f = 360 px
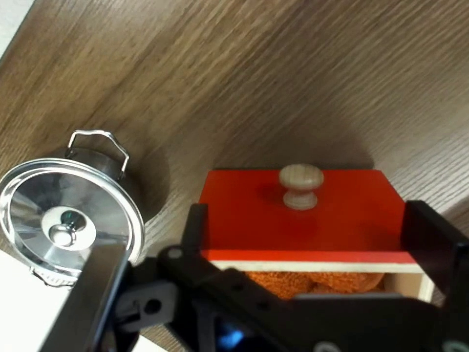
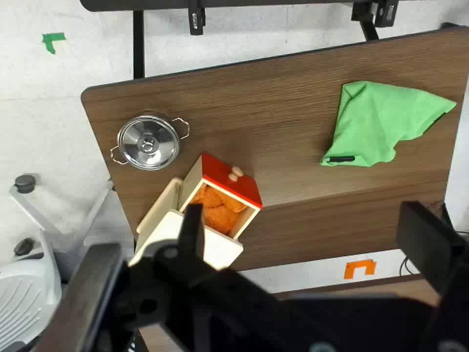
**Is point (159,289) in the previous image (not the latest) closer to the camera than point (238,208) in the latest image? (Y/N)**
Y

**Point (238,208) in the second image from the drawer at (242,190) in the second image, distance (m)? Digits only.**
0.057

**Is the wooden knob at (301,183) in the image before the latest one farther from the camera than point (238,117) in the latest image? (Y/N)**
N

